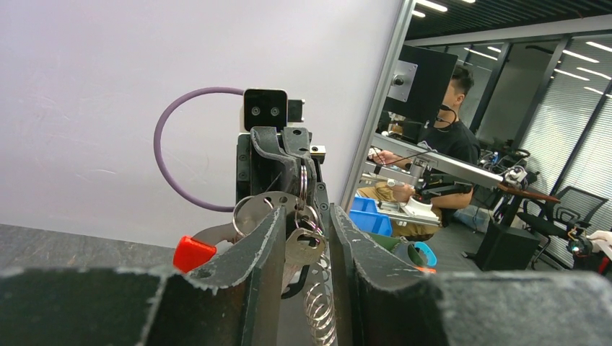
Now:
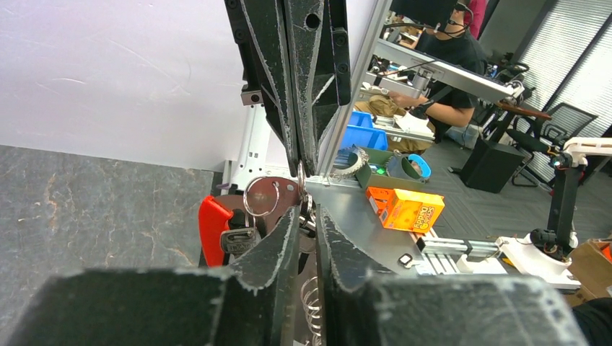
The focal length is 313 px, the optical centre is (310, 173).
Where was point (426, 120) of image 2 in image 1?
[430, 205]
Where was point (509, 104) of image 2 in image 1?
[515, 188]
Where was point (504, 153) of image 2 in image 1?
[518, 237]
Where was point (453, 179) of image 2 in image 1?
[468, 264]
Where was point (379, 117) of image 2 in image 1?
[384, 202]
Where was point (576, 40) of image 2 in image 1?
[570, 128]
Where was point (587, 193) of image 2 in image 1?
out of view
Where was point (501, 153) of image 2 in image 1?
[514, 237]
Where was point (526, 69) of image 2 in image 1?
[527, 155]
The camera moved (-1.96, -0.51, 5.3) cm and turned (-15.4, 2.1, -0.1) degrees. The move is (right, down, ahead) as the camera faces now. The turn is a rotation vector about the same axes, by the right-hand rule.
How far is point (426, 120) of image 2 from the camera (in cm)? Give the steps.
Match in image 1: (430, 205)
Lens distortion: small
Corrected for the turn = (430, 205) rotated by (15.4, -2.1, 0.1) degrees = (418, 121)
Shift in x = 418 − 426 = -8 px, too small to triangulate
Estimated depth ≈ 145.9 cm
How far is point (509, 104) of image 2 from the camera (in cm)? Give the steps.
Match in image 1: (515, 188)
Lens distortion: small
Corrected for the turn = (515, 188) rotated by (15.4, -2.1, 0.1) degrees = (504, 104)
Shift in x = 504 − 509 = -5 px, too small to triangulate
Estimated depth ≈ 283.8 cm
